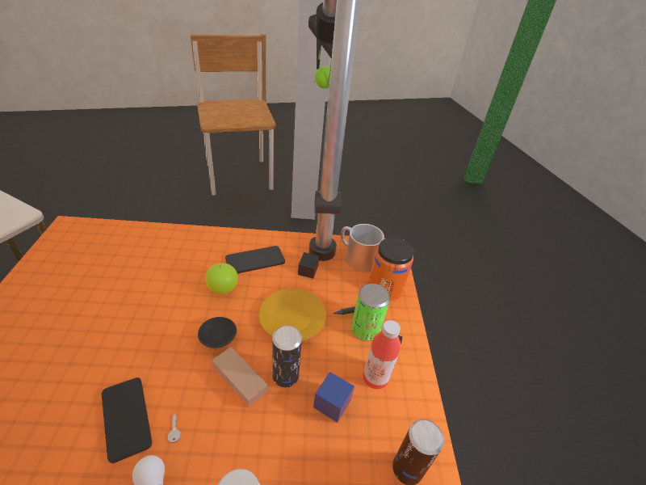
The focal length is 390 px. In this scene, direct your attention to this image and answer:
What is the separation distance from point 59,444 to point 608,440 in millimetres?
1841

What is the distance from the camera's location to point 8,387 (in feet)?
2.390

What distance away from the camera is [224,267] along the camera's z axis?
2.996ft

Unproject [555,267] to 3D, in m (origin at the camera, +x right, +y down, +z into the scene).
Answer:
(1.356, 0.144, 2.302)

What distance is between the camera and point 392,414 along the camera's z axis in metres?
0.751

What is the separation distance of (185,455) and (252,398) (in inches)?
5.47

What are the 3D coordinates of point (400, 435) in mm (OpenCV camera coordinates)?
(141, 353, 722)

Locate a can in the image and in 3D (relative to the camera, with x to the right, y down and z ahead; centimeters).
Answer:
[417,451], at (14.0, 30.7, 58.0)

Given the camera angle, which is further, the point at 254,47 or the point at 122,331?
the point at 254,47

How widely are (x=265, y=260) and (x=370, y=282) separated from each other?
278mm

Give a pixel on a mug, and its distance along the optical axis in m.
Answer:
(360, 252), 0.997 m

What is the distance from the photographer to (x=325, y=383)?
2.394ft

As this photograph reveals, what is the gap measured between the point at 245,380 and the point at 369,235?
1.649 feet

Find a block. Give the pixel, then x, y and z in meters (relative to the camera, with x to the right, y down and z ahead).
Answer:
(333,397), at (0.020, 0.279, 0.711)

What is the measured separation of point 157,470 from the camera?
0.611m

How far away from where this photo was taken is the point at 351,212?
8.357ft

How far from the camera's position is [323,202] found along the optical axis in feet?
3.101

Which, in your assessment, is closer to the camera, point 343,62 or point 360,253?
point 343,62

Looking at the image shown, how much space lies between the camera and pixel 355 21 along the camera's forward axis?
0.715 meters

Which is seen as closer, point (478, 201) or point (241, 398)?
point (241, 398)
